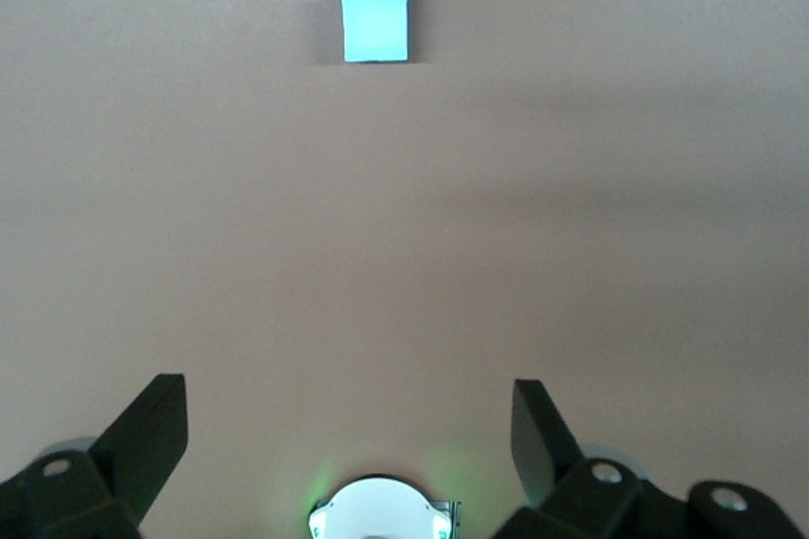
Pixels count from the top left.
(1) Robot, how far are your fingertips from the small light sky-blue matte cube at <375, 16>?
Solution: ~408 millimeters
